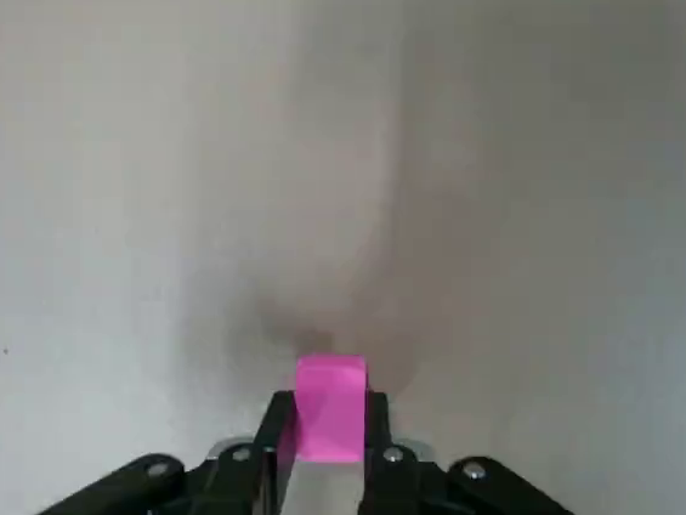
- Is the gap between the camera and the pink block smaller than 7 cm? Reply YES or NO. Not visible? Then just say "unknown".
= NO
- Estimate the distance between the camera and the spot at (316, 451). Measure in centimetres. A rough figure will do. Leave out the unit.
= 15
- If I'm looking through this camera, how far away is the spot at (656, 255), in centimetres? A rough figure will do. Leave out the unit.
= 16
